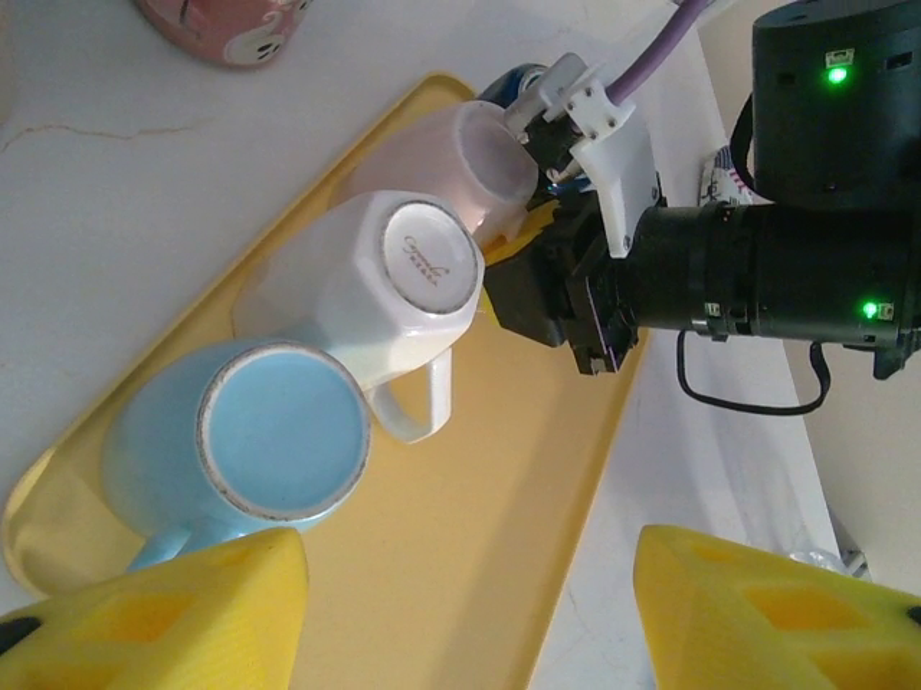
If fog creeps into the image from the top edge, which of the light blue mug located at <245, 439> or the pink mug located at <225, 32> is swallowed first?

The pink mug

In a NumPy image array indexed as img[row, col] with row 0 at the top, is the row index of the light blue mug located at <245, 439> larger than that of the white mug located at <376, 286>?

Yes

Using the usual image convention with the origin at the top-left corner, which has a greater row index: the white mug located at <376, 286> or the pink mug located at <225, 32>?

The white mug

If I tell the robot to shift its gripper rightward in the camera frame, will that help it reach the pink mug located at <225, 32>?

No

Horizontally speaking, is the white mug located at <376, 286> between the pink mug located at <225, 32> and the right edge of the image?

Yes

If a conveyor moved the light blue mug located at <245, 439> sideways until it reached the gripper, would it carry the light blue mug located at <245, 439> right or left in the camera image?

Right

